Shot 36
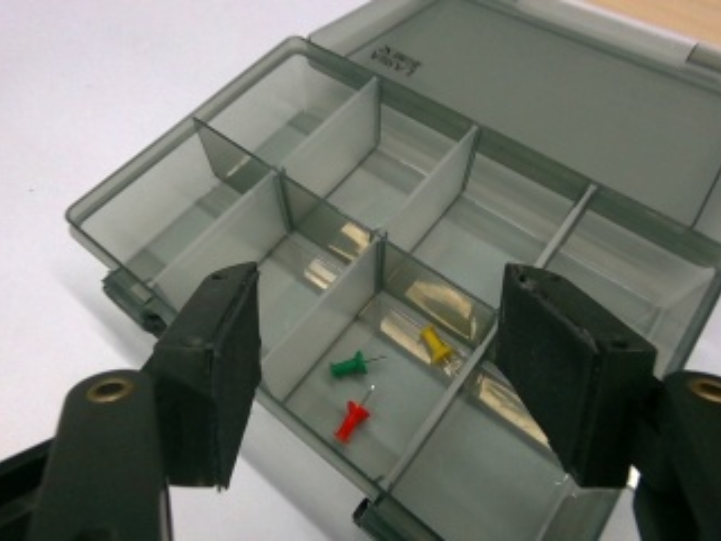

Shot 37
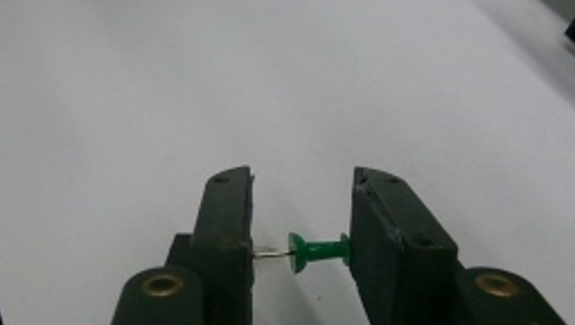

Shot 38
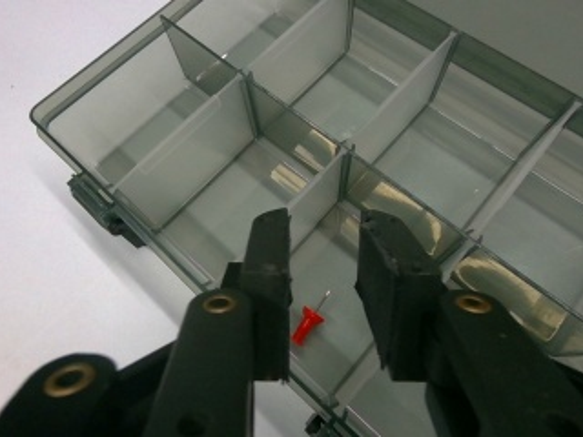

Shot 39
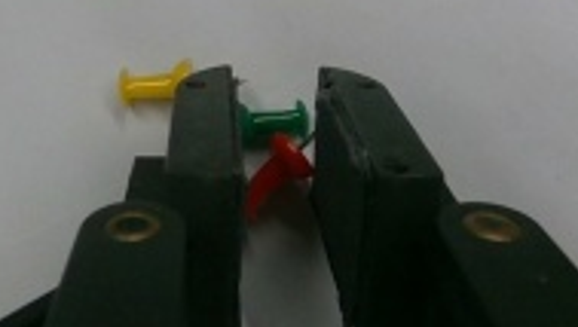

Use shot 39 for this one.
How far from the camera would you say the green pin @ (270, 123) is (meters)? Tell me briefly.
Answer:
The green pin @ (270, 123) sits about 0.101 m away.
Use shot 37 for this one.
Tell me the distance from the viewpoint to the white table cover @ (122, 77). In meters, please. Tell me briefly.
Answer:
Somewhere near 0.173 m.
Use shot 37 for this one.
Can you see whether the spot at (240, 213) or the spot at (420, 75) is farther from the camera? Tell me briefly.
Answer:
The spot at (420, 75) is farther.
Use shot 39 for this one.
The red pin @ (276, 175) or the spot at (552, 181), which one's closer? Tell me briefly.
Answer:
Closer: the red pin @ (276, 175)
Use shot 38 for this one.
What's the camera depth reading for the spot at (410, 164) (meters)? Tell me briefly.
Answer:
Close to 0.171 m.
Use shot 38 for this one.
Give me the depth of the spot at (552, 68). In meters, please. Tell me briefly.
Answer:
About 0.183 m.
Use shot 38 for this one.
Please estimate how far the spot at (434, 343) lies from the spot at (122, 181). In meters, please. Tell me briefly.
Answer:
It's about 0.107 m.
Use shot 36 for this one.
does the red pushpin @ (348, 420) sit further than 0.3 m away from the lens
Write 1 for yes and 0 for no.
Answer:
0
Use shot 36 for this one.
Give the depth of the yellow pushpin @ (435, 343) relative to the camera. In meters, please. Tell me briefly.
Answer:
It's roughly 0.190 m from the lens.
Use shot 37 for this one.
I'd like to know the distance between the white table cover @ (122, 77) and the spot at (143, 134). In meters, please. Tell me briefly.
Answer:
About 0.026 m.
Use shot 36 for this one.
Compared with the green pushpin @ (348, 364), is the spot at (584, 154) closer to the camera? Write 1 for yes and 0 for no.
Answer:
0
